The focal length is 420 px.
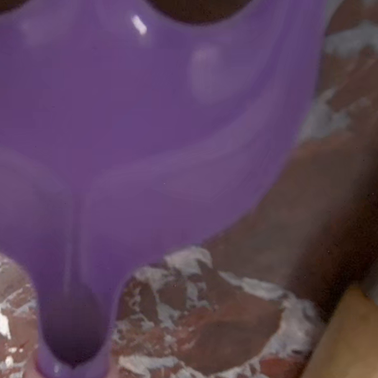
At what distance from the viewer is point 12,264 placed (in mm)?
103

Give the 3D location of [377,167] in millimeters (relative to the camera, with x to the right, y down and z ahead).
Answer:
(40, -4, 114)

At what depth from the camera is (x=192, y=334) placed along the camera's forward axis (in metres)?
0.12

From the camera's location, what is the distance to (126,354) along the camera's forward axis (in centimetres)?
12.1

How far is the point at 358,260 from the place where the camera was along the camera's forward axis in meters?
0.12

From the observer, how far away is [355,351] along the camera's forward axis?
11.2 cm

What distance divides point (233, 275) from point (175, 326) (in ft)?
0.07

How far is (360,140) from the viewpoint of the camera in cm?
11.1

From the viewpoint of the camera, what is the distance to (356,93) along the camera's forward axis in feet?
0.35

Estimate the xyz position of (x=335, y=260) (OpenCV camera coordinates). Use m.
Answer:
(0.034, 0.017, 0.121)

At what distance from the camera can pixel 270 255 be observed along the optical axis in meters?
0.12

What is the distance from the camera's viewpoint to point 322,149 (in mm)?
109

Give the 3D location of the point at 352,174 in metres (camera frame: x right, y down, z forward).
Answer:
(0.035, -0.002, 0.113)

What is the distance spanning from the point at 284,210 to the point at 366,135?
0.073ft
